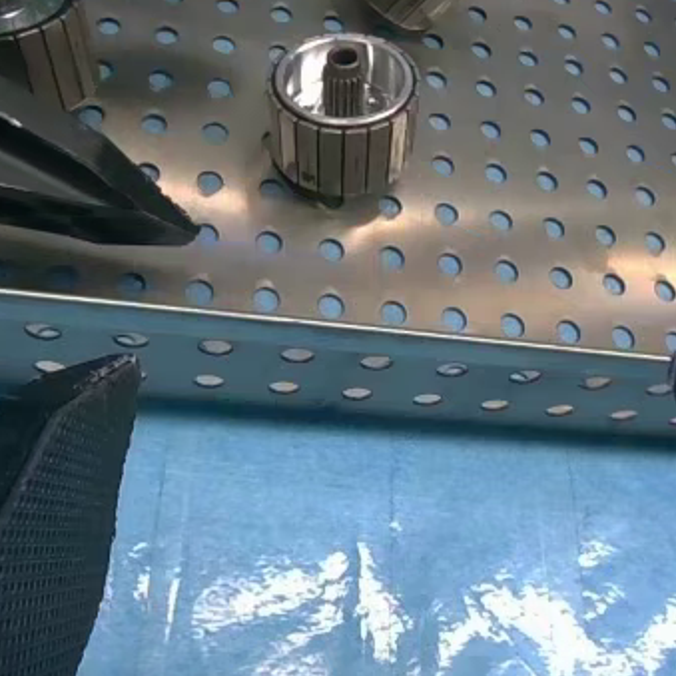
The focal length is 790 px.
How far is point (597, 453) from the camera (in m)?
0.183
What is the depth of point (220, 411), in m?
0.169
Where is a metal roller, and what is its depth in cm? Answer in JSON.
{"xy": [12, 24], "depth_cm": 16.5}
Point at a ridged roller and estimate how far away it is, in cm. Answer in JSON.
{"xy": [345, 88], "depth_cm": 17.6}
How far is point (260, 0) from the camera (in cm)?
21.9
